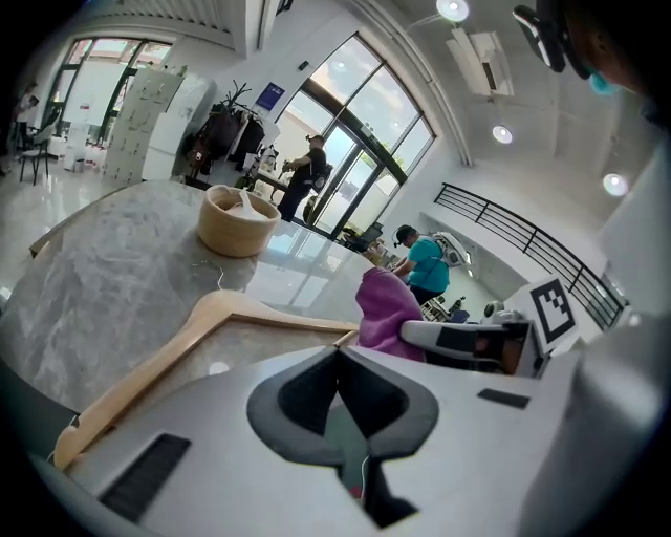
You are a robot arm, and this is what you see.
dist the round tan bowl seen at [238, 222] to the surface at [303, 168]? Round it.
=> around 1.9 m
Judging from the image, how far is the surface at [463, 211] from the surface at [409, 146]? Round it.
=> around 2.4 m
What's the distance from my viewpoint to the surface at [352, 245]? Round it.
=> around 3.7 m
